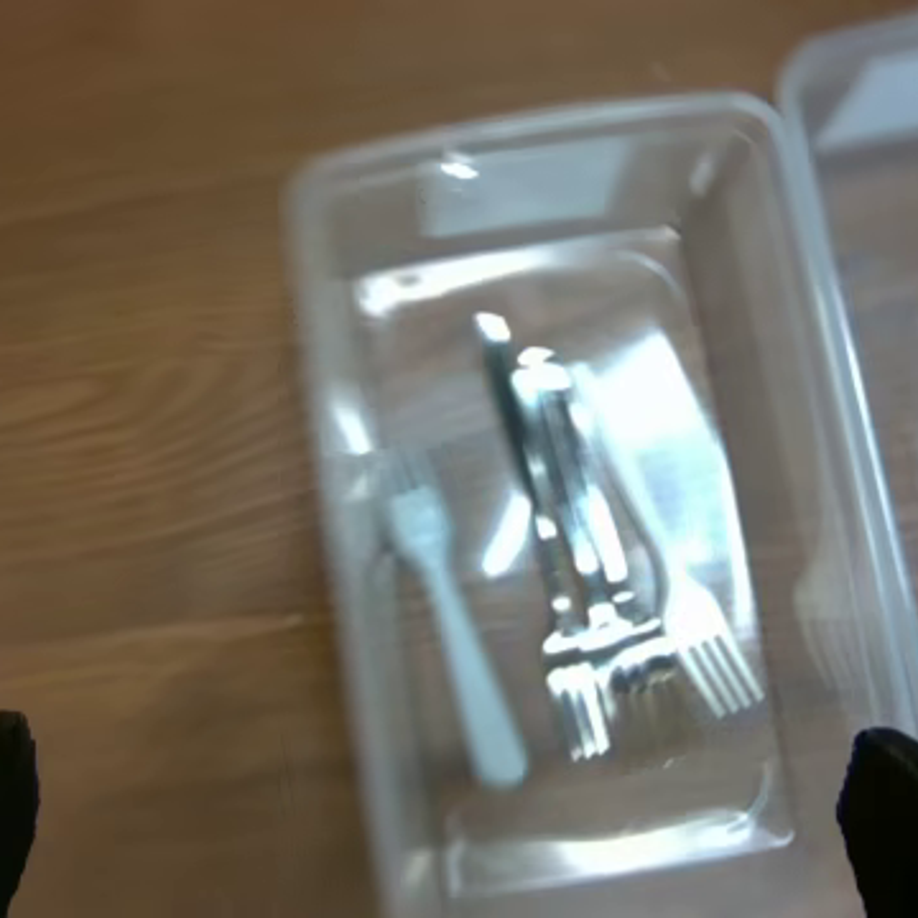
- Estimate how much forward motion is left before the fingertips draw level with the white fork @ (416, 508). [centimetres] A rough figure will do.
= 26
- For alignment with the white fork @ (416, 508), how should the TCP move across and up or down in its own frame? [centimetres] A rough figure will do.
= left: 1, down: 11
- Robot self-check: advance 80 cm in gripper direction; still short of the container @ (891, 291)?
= nope
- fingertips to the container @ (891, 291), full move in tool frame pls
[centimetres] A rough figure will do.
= right: 21, down: 3, forward: 32
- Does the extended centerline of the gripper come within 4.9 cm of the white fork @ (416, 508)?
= nope
